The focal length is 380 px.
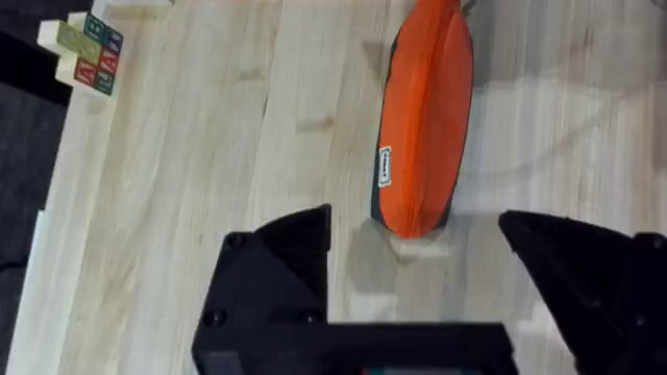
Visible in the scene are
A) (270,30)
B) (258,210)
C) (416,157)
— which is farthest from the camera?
(270,30)

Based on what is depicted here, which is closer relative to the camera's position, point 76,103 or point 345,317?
point 345,317

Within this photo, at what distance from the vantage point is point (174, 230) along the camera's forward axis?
47.1 centimetres

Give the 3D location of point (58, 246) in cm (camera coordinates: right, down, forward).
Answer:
(-37.2, 7.5, 52.0)

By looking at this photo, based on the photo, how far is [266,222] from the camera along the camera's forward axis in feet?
1.44

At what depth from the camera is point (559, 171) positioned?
0.36 metres

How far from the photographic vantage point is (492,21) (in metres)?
0.40

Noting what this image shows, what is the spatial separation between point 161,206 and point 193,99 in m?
0.14

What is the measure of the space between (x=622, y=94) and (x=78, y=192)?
652mm

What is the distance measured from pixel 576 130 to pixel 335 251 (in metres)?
0.27

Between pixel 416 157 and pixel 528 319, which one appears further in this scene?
pixel 528 319

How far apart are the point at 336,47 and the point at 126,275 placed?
0.38 meters

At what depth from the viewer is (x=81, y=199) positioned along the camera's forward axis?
0.52 m

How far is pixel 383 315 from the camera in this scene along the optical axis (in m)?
0.39

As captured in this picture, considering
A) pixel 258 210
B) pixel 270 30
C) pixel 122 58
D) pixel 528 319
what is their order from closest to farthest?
1. pixel 528 319
2. pixel 258 210
3. pixel 270 30
4. pixel 122 58

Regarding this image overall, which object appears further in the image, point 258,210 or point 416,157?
point 258,210

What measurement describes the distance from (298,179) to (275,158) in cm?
4.0

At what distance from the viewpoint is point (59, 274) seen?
512mm

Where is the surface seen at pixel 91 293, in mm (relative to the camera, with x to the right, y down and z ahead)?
(-311, 132, 493)

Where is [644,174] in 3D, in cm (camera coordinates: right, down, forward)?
(28.4, -1.5, 34.3)

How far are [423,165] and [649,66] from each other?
241 millimetres

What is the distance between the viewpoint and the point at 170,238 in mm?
471

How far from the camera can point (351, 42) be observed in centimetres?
44.3
